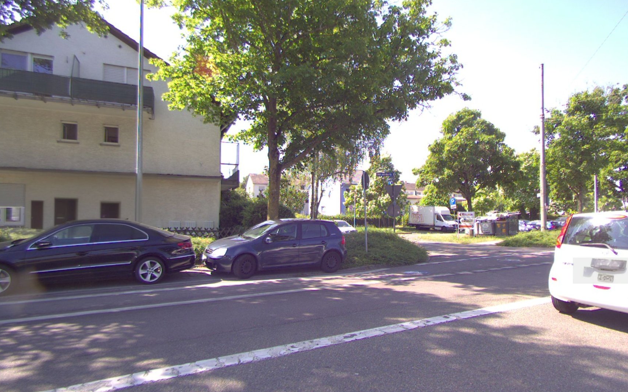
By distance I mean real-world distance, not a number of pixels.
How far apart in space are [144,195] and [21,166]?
4.56 metres

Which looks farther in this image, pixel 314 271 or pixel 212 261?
pixel 314 271

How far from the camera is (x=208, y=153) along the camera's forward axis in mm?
18452

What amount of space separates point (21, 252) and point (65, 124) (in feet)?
41.9

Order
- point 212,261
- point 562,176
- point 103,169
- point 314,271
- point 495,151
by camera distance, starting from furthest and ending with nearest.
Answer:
1. point 495,151
2. point 562,176
3. point 103,169
4. point 314,271
5. point 212,261

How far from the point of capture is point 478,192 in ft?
184

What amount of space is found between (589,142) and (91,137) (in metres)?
27.4

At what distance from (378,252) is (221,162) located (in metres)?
11.1

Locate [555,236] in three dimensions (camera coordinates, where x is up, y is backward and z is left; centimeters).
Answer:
(-56, -507, -346)

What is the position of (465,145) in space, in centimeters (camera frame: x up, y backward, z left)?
(355, -2645, -1112)

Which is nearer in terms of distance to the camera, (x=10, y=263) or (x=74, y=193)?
(x=10, y=263)

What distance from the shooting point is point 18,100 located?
15390 millimetres

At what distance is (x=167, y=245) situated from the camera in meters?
8.65

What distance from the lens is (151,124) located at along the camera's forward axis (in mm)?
17594

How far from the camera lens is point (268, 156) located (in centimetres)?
1317

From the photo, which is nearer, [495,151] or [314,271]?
[314,271]

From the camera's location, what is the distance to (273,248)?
31.8 feet

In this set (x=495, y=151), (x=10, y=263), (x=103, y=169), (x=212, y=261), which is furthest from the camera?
(x=495, y=151)

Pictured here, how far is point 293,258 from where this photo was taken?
995 cm

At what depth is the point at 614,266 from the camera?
448 centimetres

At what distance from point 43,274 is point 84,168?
10434 millimetres

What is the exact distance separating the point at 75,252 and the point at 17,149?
11.4m

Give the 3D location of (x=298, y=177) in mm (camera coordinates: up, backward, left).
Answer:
(1136, -23176, 949)
